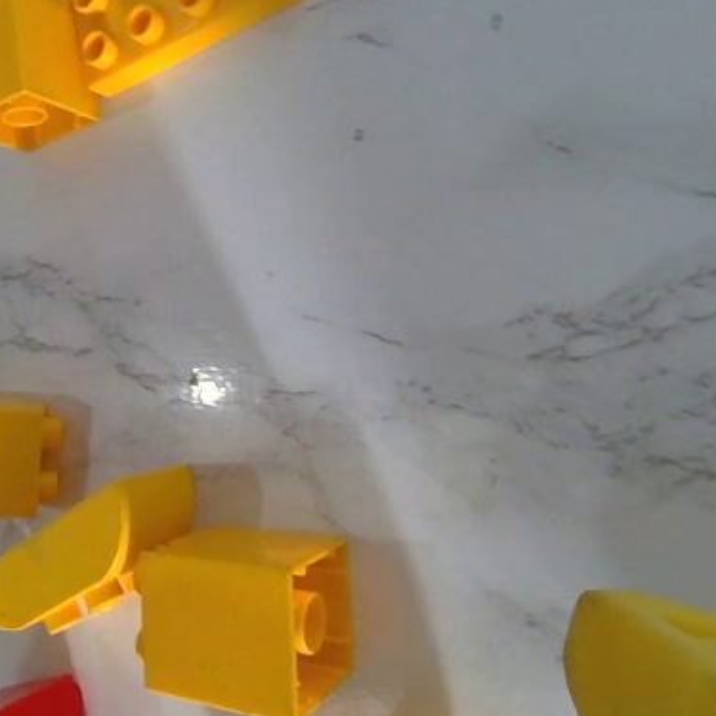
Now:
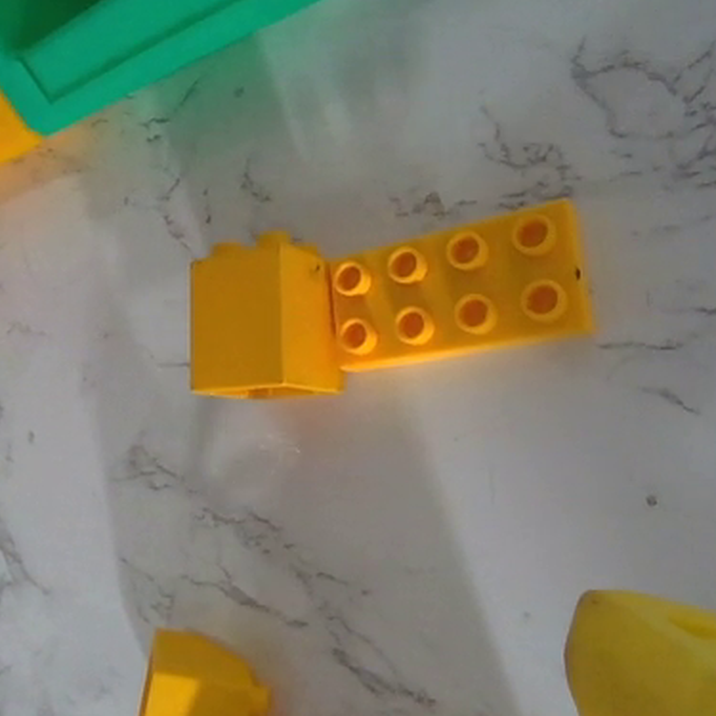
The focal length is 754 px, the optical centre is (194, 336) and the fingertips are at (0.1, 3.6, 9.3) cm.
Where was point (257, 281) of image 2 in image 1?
out of view
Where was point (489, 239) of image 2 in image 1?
out of view
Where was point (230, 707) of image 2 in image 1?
[20, 433]
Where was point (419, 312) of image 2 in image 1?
[147, 9]
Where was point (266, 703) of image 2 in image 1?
[60, 432]
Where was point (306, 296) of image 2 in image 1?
[46, 17]
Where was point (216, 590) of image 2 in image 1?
[12, 346]
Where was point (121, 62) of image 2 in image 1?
out of view
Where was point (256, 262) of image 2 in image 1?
out of view
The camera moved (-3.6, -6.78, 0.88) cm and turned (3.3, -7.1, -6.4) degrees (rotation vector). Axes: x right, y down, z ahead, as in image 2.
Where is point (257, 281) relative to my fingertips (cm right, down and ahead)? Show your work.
Match in image 1: out of view, so can't triangulate
Estimated depth ≈ 20.1 cm
Right of the camera = (x - centre x) · depth / focal length = (257 - 194) · 20.1 / 754 = 1.7 cm
Down from the camera = (y - centre y) · depth / focal length = (281 - 336) · 20.1 / 754 = -1.5 cm
Offset = (right, down, depth) - fingertips = (1.7, -1.5, 20.1) - (0.1, 3.6, 9.3) = (1.6, -5.1, 10.8) cm
Would closing now pinch that exact spot? no
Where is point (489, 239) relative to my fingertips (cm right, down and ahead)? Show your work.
Match in image 1: out of view, so can't triangulate
Estimated depth ≈ 18.5 cm
Right of the camera = (x - centre x) · depth / focal length = (489 - 194) · 18.5 / 754 = 7.2 cm
Down from the camera = (y - centre y) · depth / focal length = (239 - 336) · 18.5 / 754 = -2.4 cm
Offset = (right, down, depth) - fingertips = (7.2, -2.4, 18.5) - (0.1, 3.6, 9.3) = (7.1, -6.0, 9.2) cm
Would closing now pinch that exact spot? no
